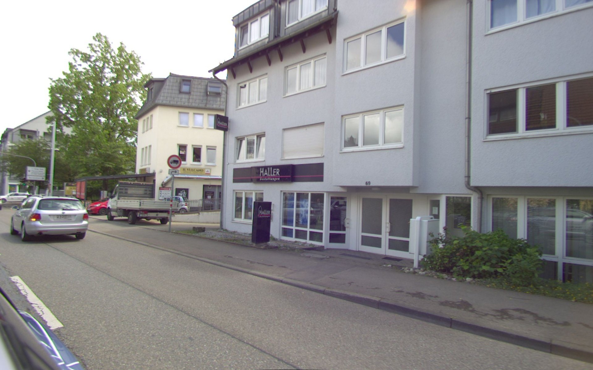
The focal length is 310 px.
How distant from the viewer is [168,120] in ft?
88.3

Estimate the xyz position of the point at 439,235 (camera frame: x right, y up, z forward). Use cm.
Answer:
(376, -128, 783)

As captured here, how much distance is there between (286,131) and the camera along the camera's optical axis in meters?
12.9

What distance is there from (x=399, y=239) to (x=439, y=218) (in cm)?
162

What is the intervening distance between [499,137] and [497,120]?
1.51ft

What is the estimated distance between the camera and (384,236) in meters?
12.4

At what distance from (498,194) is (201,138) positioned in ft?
78.7

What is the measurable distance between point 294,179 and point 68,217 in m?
7.78

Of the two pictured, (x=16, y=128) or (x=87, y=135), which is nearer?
(x=87, y=135)

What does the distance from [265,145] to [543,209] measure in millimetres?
9825

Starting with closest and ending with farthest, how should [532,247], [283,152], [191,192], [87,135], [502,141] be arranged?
[532,247], [502,141], [283,152], [191,192], [87,135]

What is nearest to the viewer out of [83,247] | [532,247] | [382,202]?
[532,247]

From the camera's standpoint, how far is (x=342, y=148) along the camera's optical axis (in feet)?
34.4

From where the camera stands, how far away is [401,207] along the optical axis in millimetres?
10288

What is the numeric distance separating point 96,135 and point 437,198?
124ft

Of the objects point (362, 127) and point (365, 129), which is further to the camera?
point (365, 129)

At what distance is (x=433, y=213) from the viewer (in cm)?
958

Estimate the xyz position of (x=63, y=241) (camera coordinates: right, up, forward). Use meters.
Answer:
(-7.51, -1.86, 10.14)

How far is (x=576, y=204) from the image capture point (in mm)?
7263

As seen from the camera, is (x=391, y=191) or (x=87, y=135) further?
(x=87, y=135)

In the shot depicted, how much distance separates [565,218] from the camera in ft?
23.2

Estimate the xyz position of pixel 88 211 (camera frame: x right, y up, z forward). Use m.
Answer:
(-6.74, -0.89, 10.20)

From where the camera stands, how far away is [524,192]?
749cm
